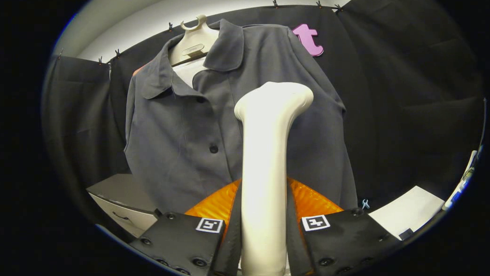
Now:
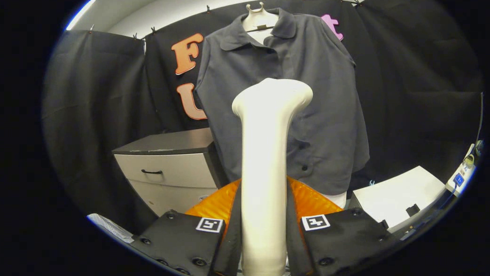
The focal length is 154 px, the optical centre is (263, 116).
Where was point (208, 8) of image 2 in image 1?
[170, 25]
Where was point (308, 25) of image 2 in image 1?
[267, 42]
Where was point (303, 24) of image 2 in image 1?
[258, 41]
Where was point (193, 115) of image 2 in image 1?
hidden
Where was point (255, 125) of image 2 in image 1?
moved
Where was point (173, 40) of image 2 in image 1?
[136, 63]
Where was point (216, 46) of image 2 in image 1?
[139, 91]
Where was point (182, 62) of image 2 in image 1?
hidden
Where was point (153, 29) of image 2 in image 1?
[118, 52]
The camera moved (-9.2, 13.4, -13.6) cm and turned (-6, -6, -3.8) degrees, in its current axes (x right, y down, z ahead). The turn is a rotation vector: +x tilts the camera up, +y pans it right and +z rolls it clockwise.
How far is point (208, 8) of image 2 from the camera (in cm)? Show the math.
Same point in image 1: (170, 25)
Lens distortion: too large to triangulate
Depth by eye ≈ 92.3 cm
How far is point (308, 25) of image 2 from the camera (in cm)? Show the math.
Same point in image 1: (267, 42)
Lens distortion: too large to triangulate
Depth by eye ≈ 36.9 cm
